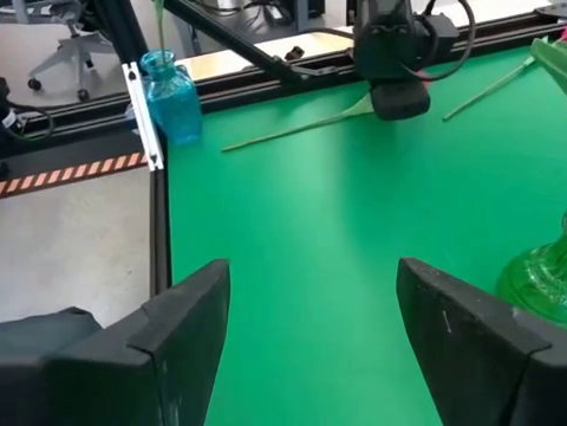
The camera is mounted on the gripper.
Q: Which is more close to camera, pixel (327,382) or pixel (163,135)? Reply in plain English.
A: Weighing pixel (327,382) against pixel (163,135) for camera distance, the nearer is pixel (327,382).
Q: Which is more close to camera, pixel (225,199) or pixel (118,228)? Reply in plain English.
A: Weighing pixel (225,199) against pixel (118,228) for camera distance, the nearer is pixel (225,199).
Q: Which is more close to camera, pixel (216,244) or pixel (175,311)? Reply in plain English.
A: Weighing pixel (216,244) against pixel (175,311) for camera distance, the nearer is pixel (175,311).
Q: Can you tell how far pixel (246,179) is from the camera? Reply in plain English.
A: The camera sees pixel (246,179) at a depth of 52.0 cm.
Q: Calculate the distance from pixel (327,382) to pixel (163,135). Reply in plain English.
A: From pixel (327,382) to pixel (163,135) it is 42.8 cm.
